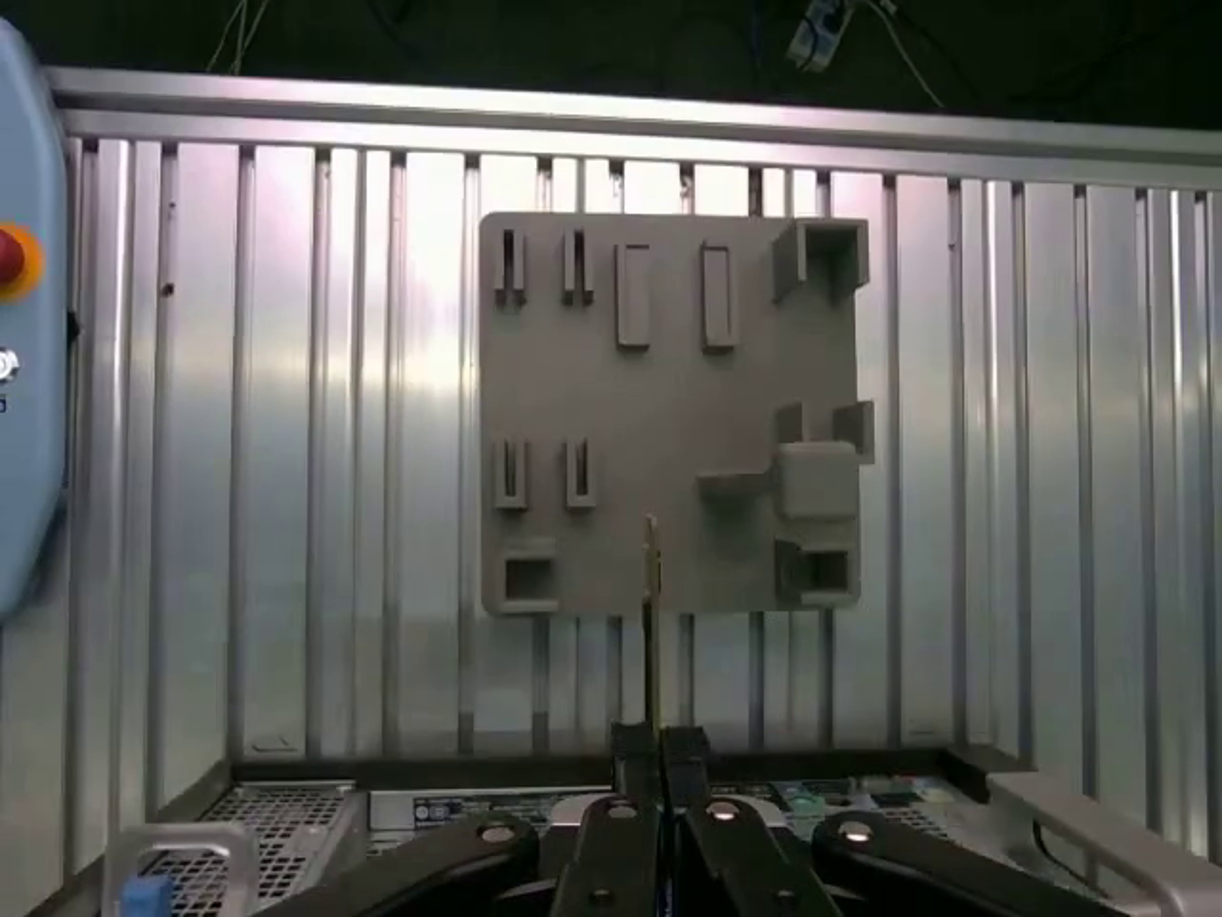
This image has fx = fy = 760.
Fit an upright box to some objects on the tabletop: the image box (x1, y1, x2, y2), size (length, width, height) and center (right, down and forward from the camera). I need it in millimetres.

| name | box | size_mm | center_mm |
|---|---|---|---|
| gray plastic fixture board | [479, 214, 873, 615] | [213, 203, 145] | [39, -29, 347] |

